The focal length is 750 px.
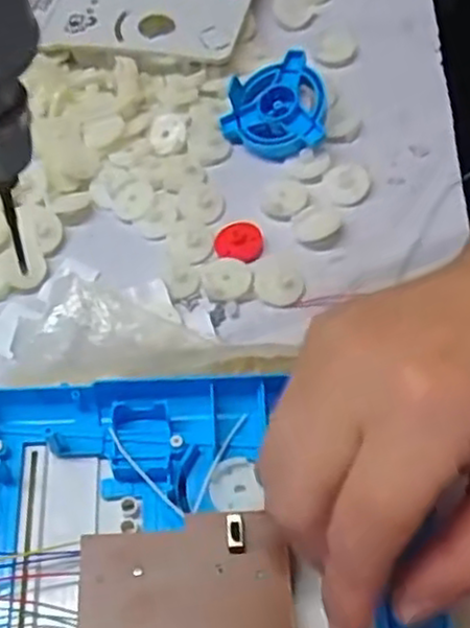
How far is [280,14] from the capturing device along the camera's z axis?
1.562 feet

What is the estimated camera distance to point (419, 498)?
203 millimetres

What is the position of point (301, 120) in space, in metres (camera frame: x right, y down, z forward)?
(0.032, -0.096, 0.410)

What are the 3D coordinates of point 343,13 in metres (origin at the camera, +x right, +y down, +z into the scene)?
(0.061, -0.173, 0.484)

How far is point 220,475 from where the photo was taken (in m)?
0.279

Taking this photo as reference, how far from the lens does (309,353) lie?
0.238 m

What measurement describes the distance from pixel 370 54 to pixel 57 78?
0.582 ft

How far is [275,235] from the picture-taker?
39.0cm

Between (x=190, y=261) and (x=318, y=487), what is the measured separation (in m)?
0.185

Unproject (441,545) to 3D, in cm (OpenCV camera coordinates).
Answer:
(6.0, 6.8, 21.9)

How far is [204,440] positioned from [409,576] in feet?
0.311

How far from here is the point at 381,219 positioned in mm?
392

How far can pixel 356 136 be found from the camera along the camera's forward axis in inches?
16.69

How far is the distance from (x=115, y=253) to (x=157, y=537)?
0.559 ft

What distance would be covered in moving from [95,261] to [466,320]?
8.31 inches

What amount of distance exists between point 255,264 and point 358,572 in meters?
0.192

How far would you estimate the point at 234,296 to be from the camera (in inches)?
14.24

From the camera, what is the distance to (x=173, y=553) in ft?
0.826

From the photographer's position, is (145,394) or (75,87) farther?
(75,87)
